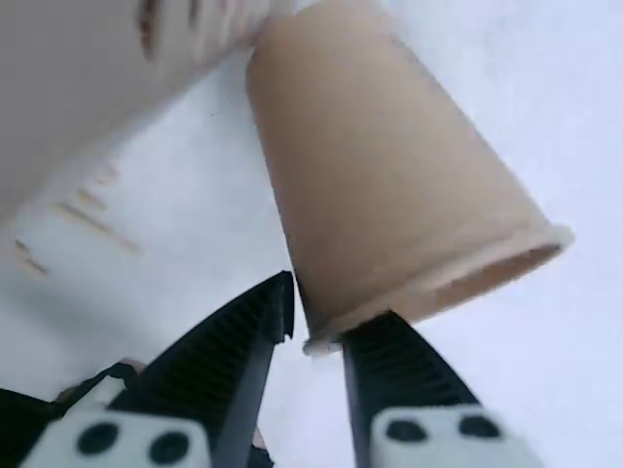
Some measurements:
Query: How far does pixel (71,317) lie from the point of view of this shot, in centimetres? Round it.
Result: about 24 centimetres
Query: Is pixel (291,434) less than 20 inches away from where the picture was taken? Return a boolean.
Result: true
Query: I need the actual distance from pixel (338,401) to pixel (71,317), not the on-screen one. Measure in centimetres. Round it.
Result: about 16 centimetres
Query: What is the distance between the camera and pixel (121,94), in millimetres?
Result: about 179 millimetres
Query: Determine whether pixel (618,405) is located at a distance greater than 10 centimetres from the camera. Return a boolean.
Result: true
